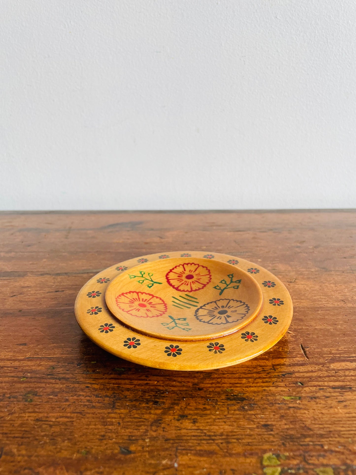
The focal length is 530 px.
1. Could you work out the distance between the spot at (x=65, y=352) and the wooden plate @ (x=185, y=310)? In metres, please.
approx. 0.104 metres
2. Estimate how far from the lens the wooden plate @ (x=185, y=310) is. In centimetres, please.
approx. 42.0 centimetres
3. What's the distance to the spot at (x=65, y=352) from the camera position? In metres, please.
approx. 0.360 metres
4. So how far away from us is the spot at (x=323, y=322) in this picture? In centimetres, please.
approx. 39.1 centimetres
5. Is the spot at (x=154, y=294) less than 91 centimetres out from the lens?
yes
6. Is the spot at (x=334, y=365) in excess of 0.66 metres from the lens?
no
